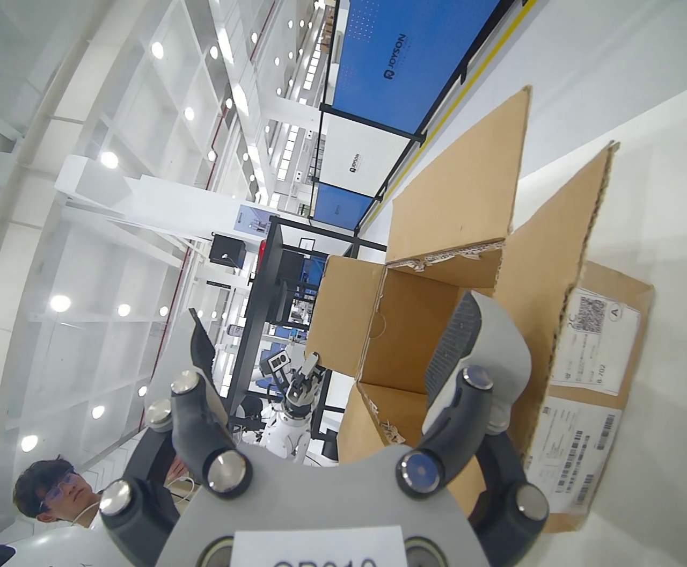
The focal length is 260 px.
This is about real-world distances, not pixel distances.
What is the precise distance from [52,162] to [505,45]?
4.31 metres

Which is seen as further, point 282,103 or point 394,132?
point 282,103

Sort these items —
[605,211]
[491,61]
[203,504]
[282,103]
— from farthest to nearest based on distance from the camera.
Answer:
[282,103], [491,61], [605,211], [203,504]

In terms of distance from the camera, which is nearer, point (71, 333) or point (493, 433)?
point (493, 433)

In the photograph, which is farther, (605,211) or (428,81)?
(428,81)

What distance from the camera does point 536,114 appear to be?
3.941ft

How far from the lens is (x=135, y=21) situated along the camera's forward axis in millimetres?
2719

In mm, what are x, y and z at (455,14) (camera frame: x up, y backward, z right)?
(1863, -1636, 867)

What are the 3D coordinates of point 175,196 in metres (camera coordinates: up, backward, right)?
(1.075, -3.322, -2.040)

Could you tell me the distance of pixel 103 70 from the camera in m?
2.67

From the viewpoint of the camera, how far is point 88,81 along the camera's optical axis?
8.676 ft

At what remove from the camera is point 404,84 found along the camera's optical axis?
2.28 meters

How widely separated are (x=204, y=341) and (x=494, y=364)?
0.10 m

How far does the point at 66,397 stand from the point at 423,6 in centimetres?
598.5

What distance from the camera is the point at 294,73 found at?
590.2 cm

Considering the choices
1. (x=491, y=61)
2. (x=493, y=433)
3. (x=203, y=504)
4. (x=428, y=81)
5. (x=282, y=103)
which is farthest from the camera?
(x=282, y=103)

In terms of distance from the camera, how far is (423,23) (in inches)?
69.19

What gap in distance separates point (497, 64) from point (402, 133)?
4.064 feet

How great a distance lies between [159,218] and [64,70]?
1916mm

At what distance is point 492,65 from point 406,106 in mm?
953

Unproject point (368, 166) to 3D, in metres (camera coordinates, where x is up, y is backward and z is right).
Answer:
(1.488, -3.392, 0.466)

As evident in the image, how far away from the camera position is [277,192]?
19.935 feet

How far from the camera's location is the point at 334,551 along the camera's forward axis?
4.6cm
